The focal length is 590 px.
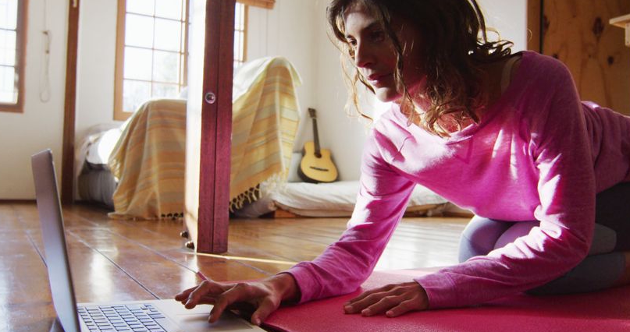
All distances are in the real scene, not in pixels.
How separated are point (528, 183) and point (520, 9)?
2906 millimetres

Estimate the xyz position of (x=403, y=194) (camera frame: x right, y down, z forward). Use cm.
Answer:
(17, 5, 109)

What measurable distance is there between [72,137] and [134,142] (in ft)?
6.09

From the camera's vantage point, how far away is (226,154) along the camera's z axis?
1719mm

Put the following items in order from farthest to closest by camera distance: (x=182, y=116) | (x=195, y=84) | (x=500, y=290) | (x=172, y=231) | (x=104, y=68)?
1. (x=104, y=68)
2. (x=182, y=116)
3. (x=172, y=231)
4. (x=195, y=84)
5. (x=500, y=290)

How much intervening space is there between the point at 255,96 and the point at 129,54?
8.20 ft

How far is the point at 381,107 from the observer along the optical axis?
4.52 m

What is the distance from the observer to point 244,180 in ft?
8.96

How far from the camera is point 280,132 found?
2.77 m

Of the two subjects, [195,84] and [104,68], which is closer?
[195,84]

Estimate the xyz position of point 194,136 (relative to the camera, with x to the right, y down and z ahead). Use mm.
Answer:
(-369, -90, 1816)

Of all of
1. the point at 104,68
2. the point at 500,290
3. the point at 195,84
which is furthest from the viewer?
the point at 104,68

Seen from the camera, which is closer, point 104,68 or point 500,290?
point 500,290

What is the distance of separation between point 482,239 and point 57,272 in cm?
87

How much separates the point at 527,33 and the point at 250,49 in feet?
8.79

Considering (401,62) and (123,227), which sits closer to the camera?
(401,62)

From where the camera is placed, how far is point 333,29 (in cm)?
107

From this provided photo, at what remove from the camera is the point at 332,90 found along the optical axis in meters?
5.43

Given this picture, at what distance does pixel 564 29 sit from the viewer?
3203mm

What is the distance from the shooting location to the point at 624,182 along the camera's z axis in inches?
46.7

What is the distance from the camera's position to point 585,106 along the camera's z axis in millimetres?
1149

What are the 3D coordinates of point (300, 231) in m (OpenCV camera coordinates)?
(-0.06, 0.27, 2.43)

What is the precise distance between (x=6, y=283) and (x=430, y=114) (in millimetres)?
860
